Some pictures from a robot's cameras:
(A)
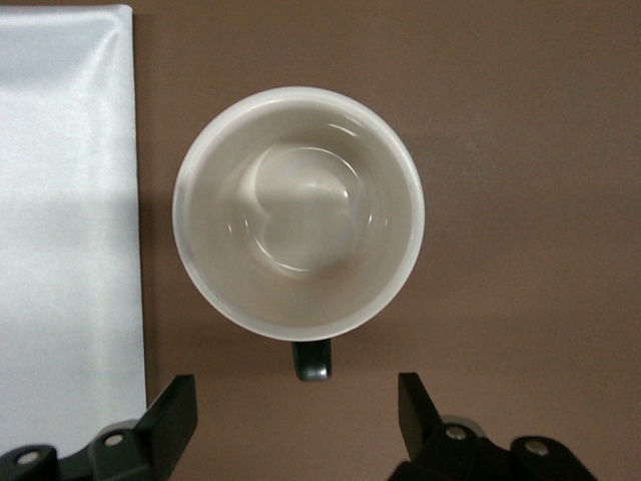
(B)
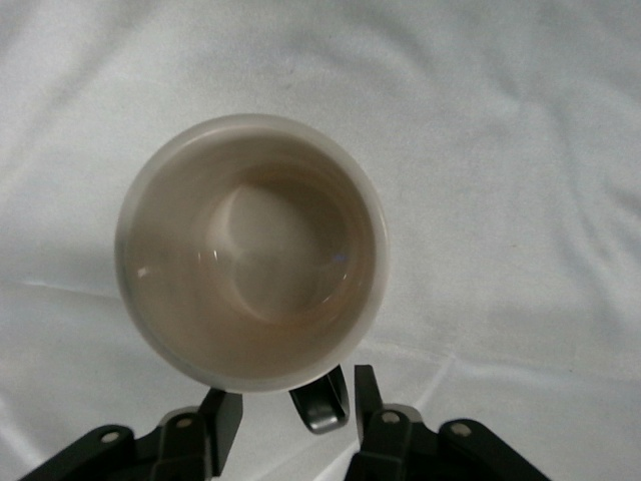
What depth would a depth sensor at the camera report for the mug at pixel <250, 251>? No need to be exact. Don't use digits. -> Twenty centimetres.
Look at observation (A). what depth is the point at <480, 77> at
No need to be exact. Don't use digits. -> Twenty-one centimetres.
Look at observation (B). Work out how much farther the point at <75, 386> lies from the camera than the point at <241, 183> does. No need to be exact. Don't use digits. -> Seven centimetres.
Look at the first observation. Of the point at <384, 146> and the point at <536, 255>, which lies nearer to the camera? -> The point at <384, 146>.
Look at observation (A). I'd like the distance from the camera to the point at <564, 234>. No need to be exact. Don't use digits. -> Twenty-two centimetres.
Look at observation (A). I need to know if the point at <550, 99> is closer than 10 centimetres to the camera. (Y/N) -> N.
